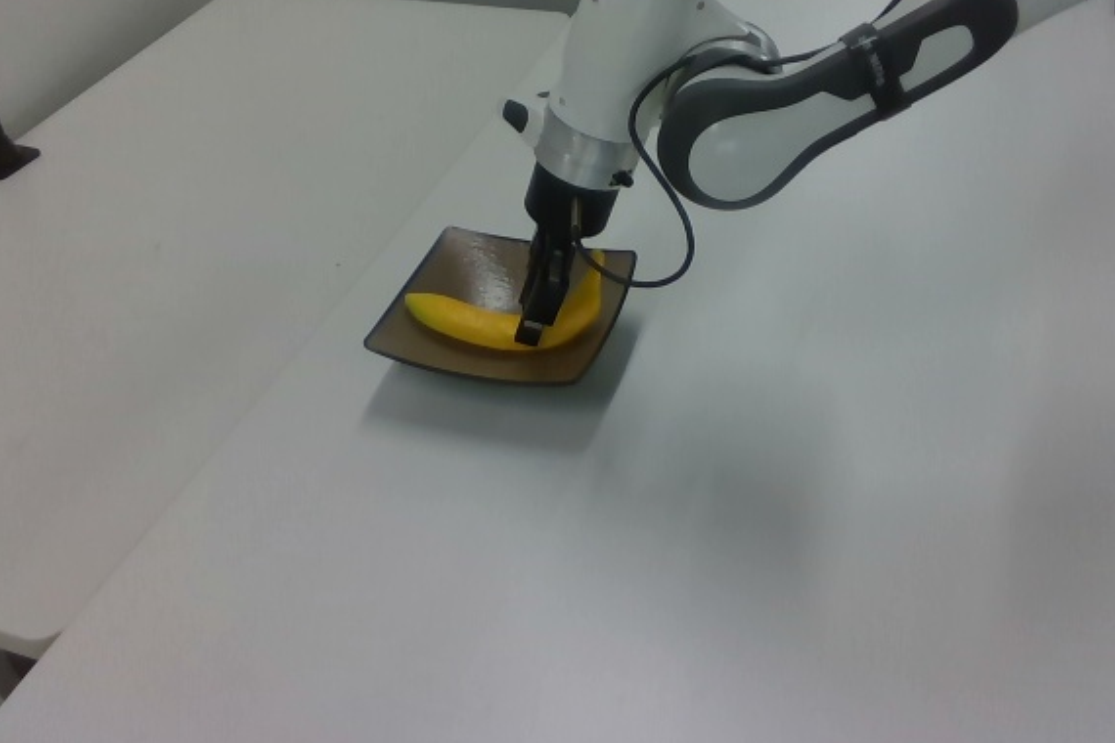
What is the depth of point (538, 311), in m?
1.028
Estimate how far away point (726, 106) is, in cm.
83.2
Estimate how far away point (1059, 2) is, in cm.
83.5
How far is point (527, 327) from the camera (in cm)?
105.7
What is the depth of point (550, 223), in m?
0.994
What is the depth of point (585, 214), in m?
0.985
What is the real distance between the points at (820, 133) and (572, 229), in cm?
23.9
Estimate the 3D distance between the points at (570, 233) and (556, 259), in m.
0.027
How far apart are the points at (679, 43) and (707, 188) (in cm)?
12.4
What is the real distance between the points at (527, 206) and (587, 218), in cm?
5.5
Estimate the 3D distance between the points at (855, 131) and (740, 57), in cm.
10.4
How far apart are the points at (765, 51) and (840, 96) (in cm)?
10.2
